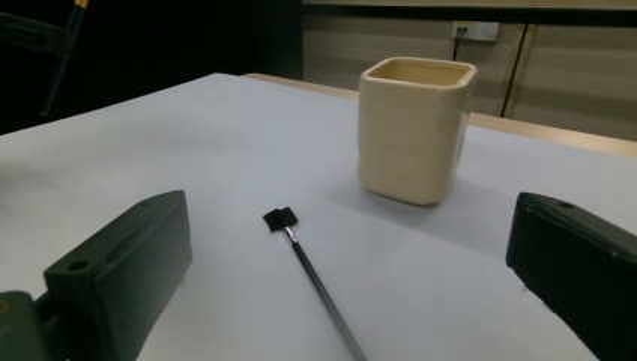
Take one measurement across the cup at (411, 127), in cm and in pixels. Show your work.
Physical size ≈ 13.3 cm
Opposite edges: (403, 201), (420, 59)
Apparent size = √((420 - 403)² + (201 - 59)²) = 143 px
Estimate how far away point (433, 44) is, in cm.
142.7
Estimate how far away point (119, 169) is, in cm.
37.5
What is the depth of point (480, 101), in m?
1.439
